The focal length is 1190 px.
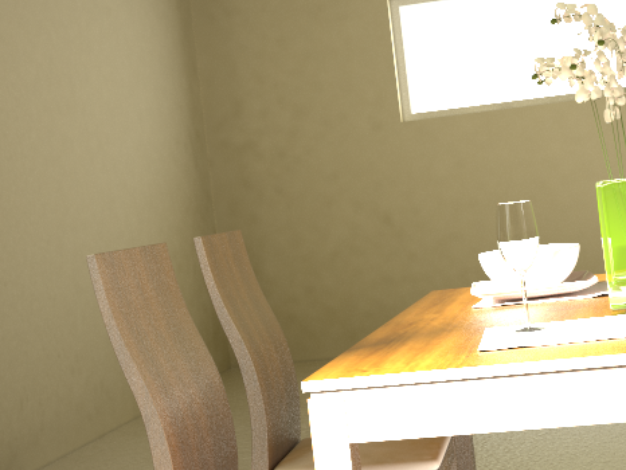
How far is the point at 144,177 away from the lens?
7111mm

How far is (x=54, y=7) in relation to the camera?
20.2 ft

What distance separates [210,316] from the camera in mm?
7977

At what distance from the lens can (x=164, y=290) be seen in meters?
2.45

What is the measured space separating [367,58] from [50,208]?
281 centimetres

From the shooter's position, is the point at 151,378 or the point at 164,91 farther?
the point at 164,91

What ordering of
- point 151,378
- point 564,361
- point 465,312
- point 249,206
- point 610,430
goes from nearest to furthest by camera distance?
1. point 564,361
2. point 151,378
3. point 465,312
4. point 610,430
5. point 249,206

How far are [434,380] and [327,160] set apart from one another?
20.6 ft

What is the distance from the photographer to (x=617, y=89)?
2.27 m

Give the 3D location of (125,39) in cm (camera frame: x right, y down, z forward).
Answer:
(-110, -115, 703)

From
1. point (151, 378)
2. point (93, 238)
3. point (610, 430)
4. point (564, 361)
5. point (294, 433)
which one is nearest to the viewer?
point (564, 361)

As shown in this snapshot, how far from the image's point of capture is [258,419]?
2.74 m

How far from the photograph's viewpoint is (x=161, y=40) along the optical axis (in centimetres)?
761

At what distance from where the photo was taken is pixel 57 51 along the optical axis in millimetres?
6146

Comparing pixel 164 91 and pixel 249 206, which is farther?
pixel 249 206

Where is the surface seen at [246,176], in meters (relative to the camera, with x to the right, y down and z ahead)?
(-0.45, -0.40, 8.19)

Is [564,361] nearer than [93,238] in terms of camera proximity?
Yes

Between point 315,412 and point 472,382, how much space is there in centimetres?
25

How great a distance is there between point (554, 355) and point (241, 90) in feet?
21.4

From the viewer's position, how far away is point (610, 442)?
4.64 m

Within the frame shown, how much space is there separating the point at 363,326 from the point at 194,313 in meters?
1.16

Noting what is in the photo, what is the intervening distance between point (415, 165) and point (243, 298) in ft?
16.7

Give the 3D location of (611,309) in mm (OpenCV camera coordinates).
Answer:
(577, 144, 2279)
